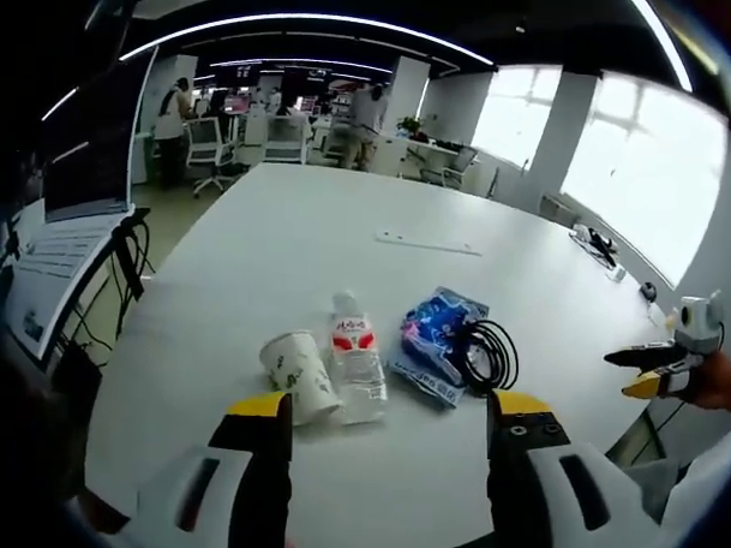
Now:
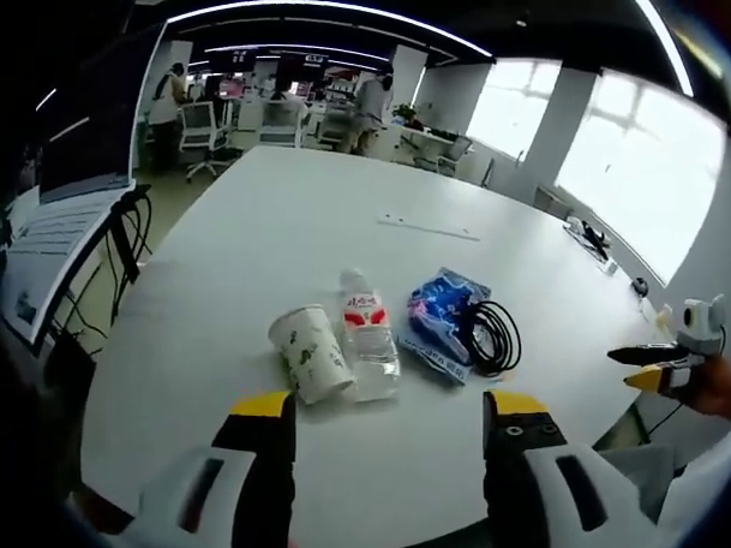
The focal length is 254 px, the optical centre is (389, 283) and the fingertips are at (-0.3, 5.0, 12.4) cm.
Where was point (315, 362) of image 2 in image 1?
[300, 386]
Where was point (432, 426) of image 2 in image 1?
[421, 448]
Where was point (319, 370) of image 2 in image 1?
[305, 395]
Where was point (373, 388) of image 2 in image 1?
[361, 411]
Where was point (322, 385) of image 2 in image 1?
[308, 409]
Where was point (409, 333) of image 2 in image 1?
[401, 356]
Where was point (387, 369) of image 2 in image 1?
[373, 394]
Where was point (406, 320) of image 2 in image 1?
[398, 342]
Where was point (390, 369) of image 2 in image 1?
[377, 394]
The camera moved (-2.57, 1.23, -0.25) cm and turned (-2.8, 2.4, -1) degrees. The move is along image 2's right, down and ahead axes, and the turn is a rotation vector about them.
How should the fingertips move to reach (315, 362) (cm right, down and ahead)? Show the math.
Same point in image 1: (300, 386)
Lens distortion: too large to triangulate
Estimated depth ≈ 21.3 cm
Right of the camera ≈ -6.7 cm
Down from the camera ≈ 7.0 cm
Offset = (right, down, depth) − fingertips = (-6.7, 7.0, 21.3) − (-0.3, 5.0, 12.4) = (-6.4, 2.0, 8.9) cm
Is that point where the fingertips would close? no
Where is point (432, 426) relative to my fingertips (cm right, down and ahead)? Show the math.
Same point in image 1: (421, 448)
Lens distortion: noticeable, but triangulation still works here
Without the rotation = (421, 448) rotated by (2.8, -2.4, 1) degrees = (407, 431)
Disparity in x = 407 − 432 = -25 px
Pixels from centre = 407 − 389 = 18 px
Depth = (focal length × move right − pixels from centre × move ahead) / disparity = (254 × (-2.57) − 18 × (-0.25)) / (-25) = (-652.78 − (-4.5)) / (-25) = -648.28 / (-25) = 25.9 cm
Right of the camera ≈ 5.1 cm
Down from the camera ≈ 16.6 cm
Offset = (right, down, depth) − fingertips = (5.1, 16.6, 25.9) − (-0.3, 5.0, 12.4) = (5.4, 11.6, 13.5) cm
Is that point where the fingertips would close? no
